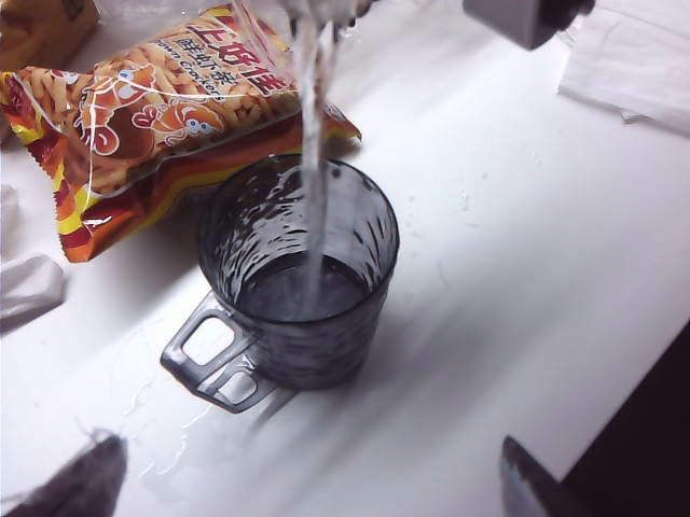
**How far is the snack bag at (163,120) from where the picture was taken? Use cm. Roughly is fine.**
I'd estimate 25 centimeters.

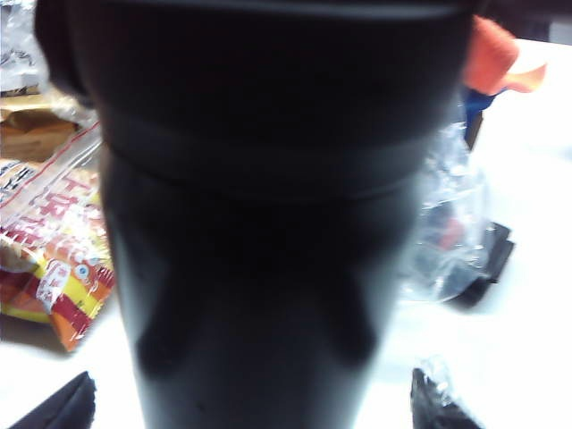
**How far is the surface at (518,333) from where the picture was taken? Use cm. Roughly is fine.**
I'd estimate 27 centimeters.

